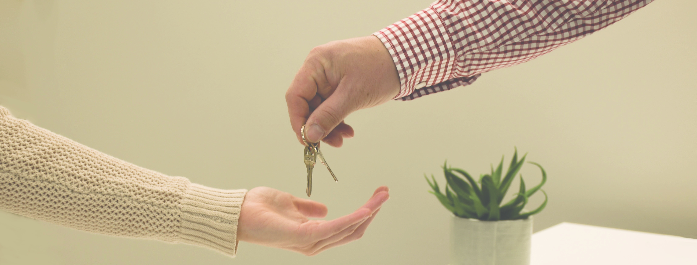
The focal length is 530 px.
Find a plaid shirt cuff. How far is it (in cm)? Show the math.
Position in the image: (421, 54)
Edges: (405, 18), (440, 90)
Apparent size = √((440 - 405)² + (90 - 18)²) = 80 px
True size ≈ 9.1 cm
Distance = focal length × true size / apparent size = 530 × 9.1 / 80 = 60.3 cm
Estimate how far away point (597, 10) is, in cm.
60.9
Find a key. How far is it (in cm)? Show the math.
Position in the image: (309, 166)
Edges: (309, 196), (310, 146)
Apparent size = √((310 - 309)² + (196 - 146)²) = 50 px
True size ≈ 5.7 cm
Distance = focal length × true size / apparent size = 530 × 5.7 / 50 = 60.4 cm
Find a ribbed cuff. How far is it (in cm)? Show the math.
Position in the image: (211, 217)
Edges: (203, 185), (219, 251)
Apparent size = √((219 - 203)² + (251 - 185)²) = 68 px
True size ≈ 8.4 cm
Distance = focal length × true size / apparent size = 530 × 8.4 / 68 = 65.5 cm
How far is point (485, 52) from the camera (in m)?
0.623
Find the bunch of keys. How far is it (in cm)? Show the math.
Position in the image: (313, 160)
Edges: (303, 125), (311, 193)
Apparent size = √((311 - 303)² + (193 - 125)²) = 68 px
True size ≈ 7.8 cm
Distance = focal length × true size / apparent size = 530 × 7.8 / 68 = 60.8 cm
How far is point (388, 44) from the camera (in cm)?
59.3
